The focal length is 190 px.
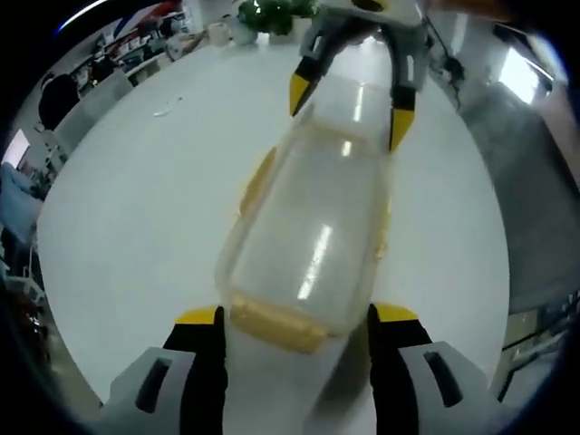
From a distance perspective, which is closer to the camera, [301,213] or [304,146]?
[301,213]

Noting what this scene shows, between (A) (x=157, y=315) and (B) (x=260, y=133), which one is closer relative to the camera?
(A) (x=157, y=315)

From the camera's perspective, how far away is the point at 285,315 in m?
0.116

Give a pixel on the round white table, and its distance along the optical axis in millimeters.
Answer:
(136, 208), 158 millimeters

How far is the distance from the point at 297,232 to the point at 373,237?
6.0cm

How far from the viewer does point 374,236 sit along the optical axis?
14.2cm

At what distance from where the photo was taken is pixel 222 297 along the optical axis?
0.396 ft

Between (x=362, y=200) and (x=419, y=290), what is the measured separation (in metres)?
0.089

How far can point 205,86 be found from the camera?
298 mm

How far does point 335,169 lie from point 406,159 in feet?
0.297

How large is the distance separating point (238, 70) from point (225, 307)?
0.465 m

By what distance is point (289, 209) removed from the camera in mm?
153

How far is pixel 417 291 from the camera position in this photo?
4.72 inches

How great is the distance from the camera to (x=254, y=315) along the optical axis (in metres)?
0.115

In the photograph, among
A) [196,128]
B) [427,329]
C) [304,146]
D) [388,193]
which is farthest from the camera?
[196,128]

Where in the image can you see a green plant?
(272, 13)

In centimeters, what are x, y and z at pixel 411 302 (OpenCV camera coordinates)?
(8.8, 6.4, 11.6)

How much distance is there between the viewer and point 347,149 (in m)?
0.186

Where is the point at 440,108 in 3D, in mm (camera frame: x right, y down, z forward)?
(307, -232, 270)
